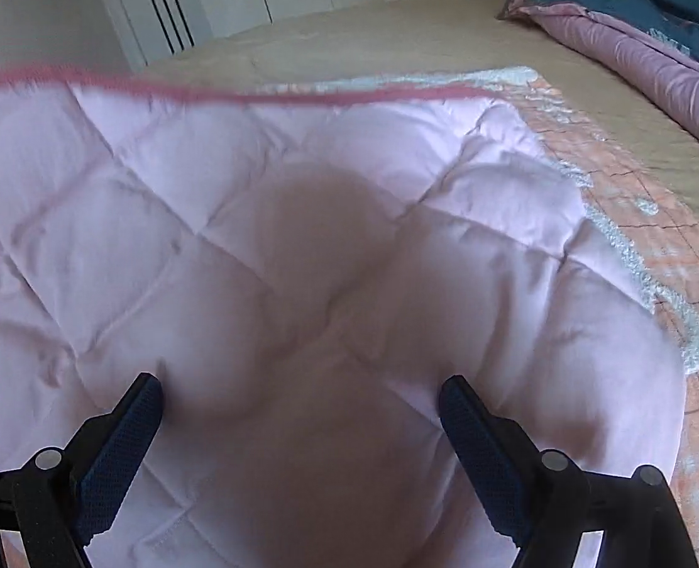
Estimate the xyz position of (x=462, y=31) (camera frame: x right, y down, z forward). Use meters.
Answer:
(0.296, -0.607, 0.766)

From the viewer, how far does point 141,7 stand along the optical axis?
2.17 metres

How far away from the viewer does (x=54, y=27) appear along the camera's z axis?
1.59 metres

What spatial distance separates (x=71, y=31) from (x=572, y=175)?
3.11 m

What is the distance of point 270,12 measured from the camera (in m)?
1.95

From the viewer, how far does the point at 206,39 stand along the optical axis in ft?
8.04

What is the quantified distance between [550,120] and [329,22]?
3.121 ft

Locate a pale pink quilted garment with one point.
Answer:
(242, 217)

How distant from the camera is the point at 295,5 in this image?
1925 millimetres

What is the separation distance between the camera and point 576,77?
1.645 feet

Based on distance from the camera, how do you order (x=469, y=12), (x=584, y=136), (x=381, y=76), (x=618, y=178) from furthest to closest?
(x=469, y=12) → (x=381, y=76) → (x=584, y=136) → (x=618, y=178)

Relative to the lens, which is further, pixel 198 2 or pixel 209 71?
pixel 198 2

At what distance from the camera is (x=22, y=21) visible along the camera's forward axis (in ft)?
4.24

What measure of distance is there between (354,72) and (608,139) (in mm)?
428

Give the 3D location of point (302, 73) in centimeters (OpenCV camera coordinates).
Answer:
(-7.8, -39.1, 63.9)

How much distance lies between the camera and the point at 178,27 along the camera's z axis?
7.714ft

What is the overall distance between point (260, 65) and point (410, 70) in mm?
378

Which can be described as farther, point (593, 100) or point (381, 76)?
point (381, 76)
